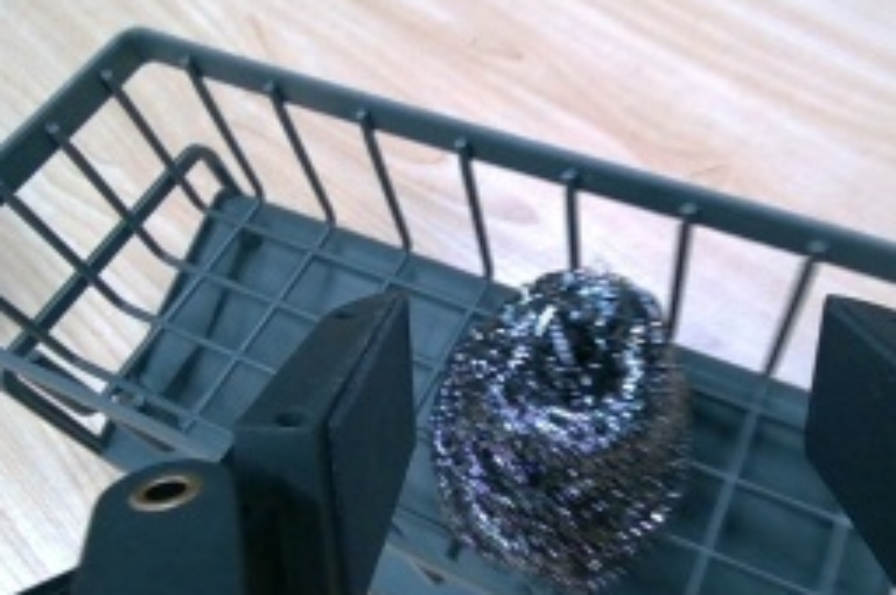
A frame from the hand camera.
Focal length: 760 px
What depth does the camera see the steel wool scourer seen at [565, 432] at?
13.5 centimeters
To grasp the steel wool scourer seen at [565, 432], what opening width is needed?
4.9 centimeters
